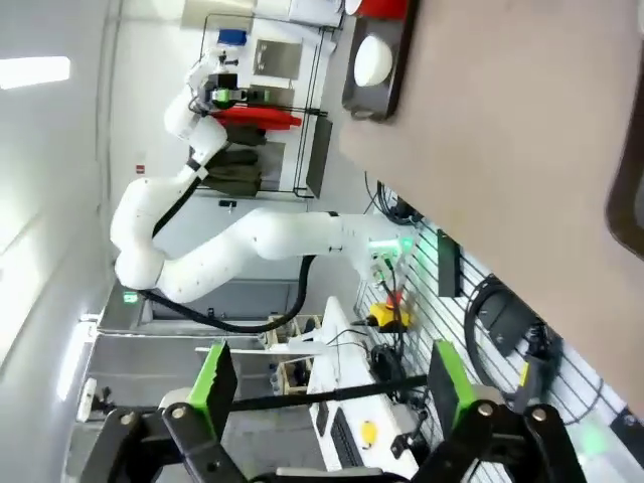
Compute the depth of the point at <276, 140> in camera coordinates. Approx. 453.0 cm
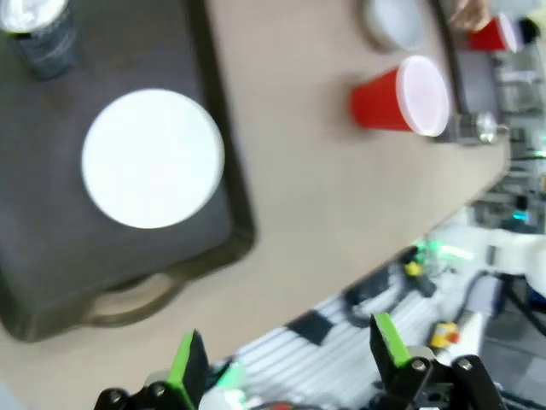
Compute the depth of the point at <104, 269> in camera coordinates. Approx. 26.8 cm
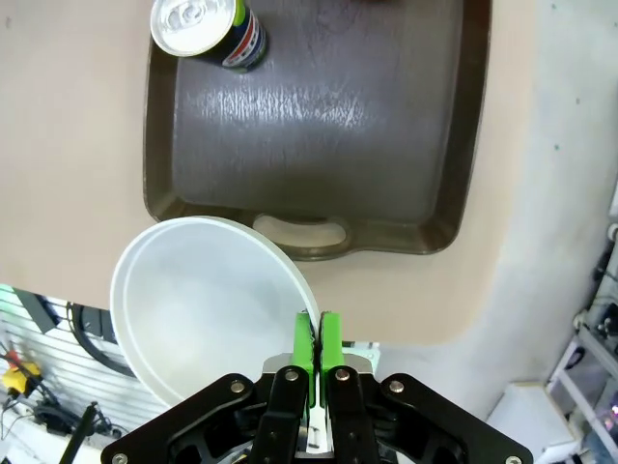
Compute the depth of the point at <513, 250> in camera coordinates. Approx. 136.7 cm
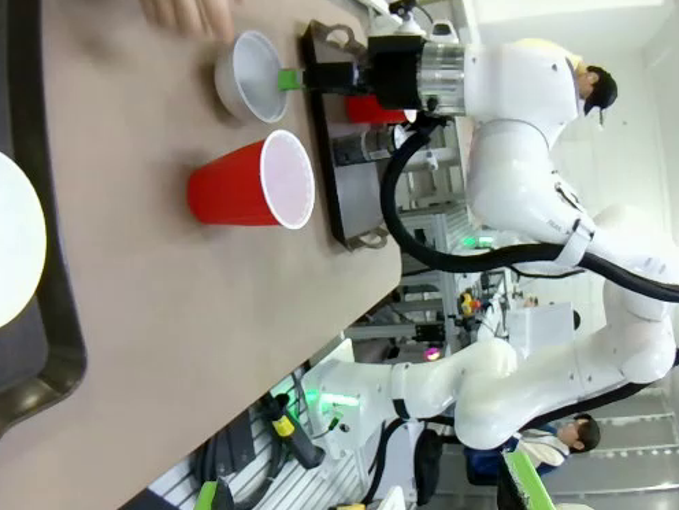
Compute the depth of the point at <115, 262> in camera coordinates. Approx. 45.0 cm
